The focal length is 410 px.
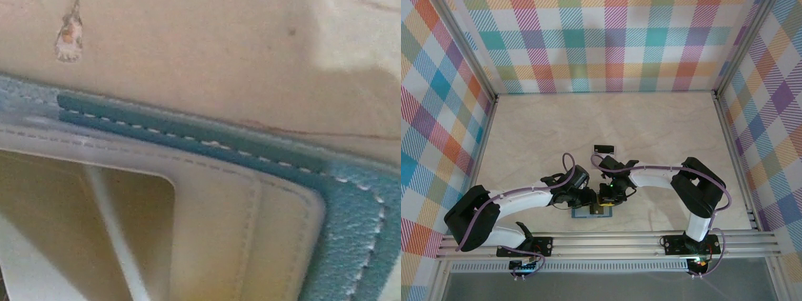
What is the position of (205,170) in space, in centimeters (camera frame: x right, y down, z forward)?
(0.1, 0.3, 6.8)

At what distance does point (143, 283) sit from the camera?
8.4 centimetres

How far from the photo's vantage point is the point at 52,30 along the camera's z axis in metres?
0.069

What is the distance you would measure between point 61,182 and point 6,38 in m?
0.028

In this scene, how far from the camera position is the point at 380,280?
66 millimetres

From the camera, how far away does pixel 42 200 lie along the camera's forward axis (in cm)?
8.2

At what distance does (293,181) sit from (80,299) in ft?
0.192

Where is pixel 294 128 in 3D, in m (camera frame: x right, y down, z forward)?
(0.013, -0.003, 0.062)

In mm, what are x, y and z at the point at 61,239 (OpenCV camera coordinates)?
(-30, 19, 85)

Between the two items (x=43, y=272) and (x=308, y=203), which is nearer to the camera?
(x=308, y=203)

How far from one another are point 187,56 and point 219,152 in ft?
0.051

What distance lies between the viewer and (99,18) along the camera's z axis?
0.214 feet

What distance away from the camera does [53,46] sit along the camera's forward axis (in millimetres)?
71

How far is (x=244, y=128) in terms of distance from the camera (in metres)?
0.065

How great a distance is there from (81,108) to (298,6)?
0.039 m

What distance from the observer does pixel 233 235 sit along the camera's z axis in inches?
2.83

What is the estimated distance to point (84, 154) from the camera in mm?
74

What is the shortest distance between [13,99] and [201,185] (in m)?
0.041

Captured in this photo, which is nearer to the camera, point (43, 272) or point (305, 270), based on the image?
point (305, 270)

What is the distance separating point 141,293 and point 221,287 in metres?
0.019
